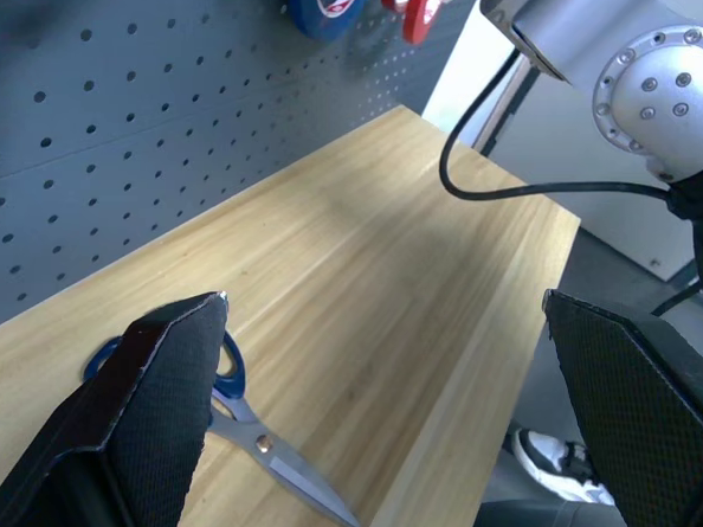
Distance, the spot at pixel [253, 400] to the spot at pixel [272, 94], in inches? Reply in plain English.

The distance separating the spot at pixel [253, 400] and the spot at pixel [272, 94] is roughly 9.5 inches.

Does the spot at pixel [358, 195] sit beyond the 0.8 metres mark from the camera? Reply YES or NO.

NO.

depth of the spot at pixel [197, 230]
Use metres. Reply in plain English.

Seen from the camera, the spot at pixel [197, 230] lies at a depth of 0.372 metres.

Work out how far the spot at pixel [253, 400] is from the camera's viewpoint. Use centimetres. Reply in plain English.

The z-distance from the camera to the spot at pixel [253, 400] is 29.1 centimetres.

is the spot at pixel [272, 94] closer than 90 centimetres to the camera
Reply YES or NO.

YES.

